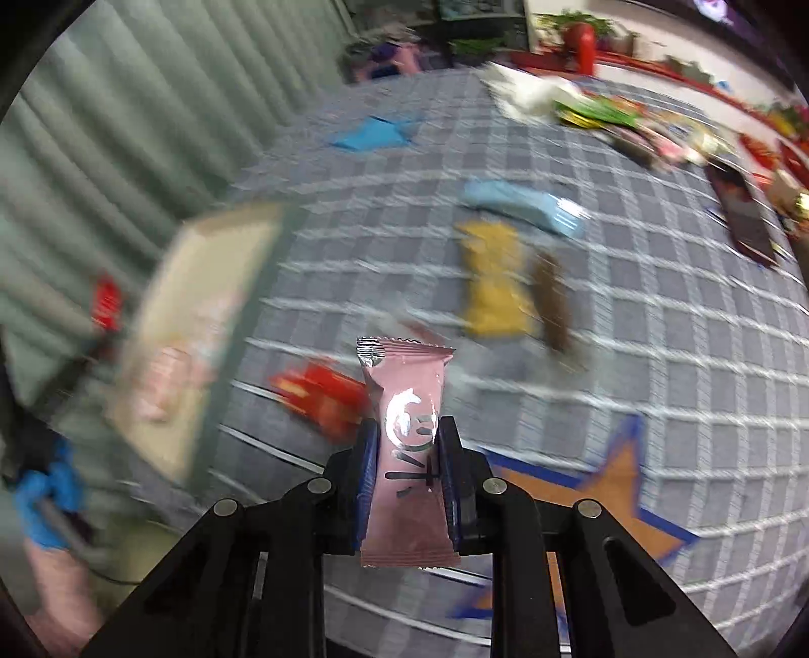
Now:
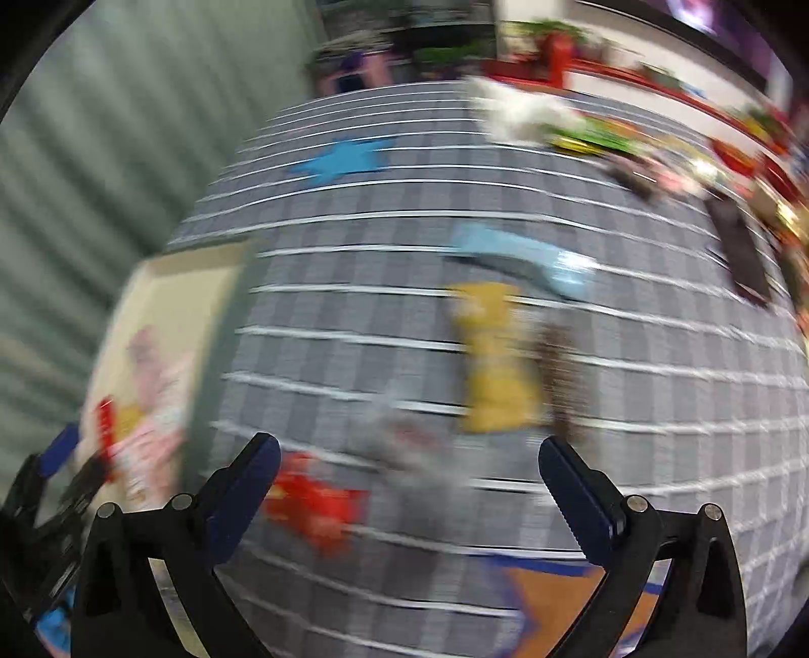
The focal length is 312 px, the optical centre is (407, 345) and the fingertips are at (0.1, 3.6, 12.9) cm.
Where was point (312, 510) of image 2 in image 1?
[328, 397]
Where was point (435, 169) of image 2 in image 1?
[456, 140]
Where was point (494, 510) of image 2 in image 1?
[492, 409]
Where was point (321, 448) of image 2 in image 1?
[341, 353]
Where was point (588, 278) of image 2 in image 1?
[586, 222]
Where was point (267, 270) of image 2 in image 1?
[306, 220]
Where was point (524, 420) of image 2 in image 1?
[520, 332]
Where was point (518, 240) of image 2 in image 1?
[523, 192]
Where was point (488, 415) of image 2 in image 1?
[488, 326]
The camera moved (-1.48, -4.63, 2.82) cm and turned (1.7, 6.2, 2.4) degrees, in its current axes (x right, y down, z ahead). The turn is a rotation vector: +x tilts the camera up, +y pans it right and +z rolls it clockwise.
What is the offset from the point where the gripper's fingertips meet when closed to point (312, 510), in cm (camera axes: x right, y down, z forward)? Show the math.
In image 1: (328, 397)
Lens distortion: too large to triangulate
Depth ≈ 13.9 cm
Right of the camera ≈ -4.9 cm
Down from the camera ≈ 8.4 cm
Offset = (right, down, depth) - fingertips = (-4.9, 8.4, 13.9) - (0.1, 3.6, 12.9) = (-5.0, 4.8, 1.0) cm
Between the fingers? no
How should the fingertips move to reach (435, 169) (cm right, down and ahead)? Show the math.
In image 1: (456, 140)
Lens distortion: too large to triangulate
Depth ≈ 26.0 cm
Right of the camera ≈ 2.6 cm
Down from the camera ≈ -16.6 cm
Offset = (right, down, depth) - fingertips = (2.6, -16.6, 26.0) - (0.1, 3.6, 12.9) = (2.5, -20.2, 13.1) cm
Between the fingers? no
